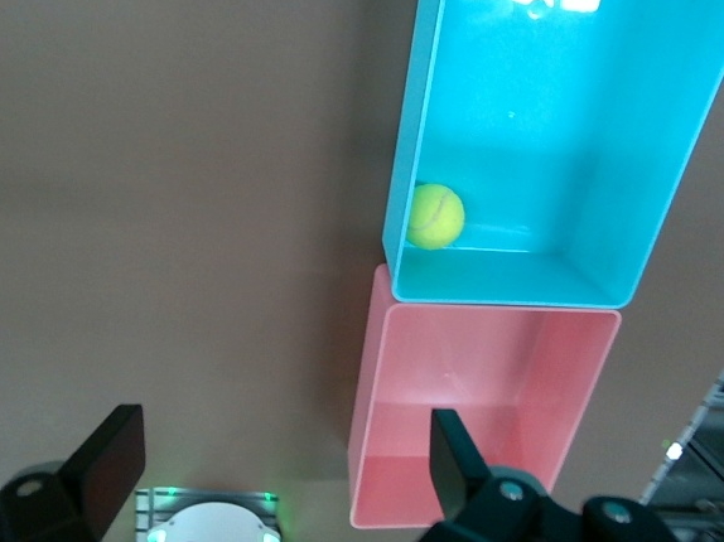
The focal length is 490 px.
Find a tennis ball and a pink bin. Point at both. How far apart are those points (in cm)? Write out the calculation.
Tennis ball: pixel (437, 211), depth ≈ 46.8 cm
Pink bin: pixel (517, 368), depth ≈ 63.6 cm
Difference in the image plane ≈ 24.4 cm
Depth difference = 63.6 − 46.8 = 16.8 cm
Total distance = √(difference in the image plane² + depth difference²) = √(24.4² + 16.8²) = 29.6 cm
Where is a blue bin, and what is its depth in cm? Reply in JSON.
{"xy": [568, 56], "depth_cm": 47.5}
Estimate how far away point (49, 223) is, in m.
0.490
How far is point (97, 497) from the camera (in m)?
0.119
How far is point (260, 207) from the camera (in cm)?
50.5
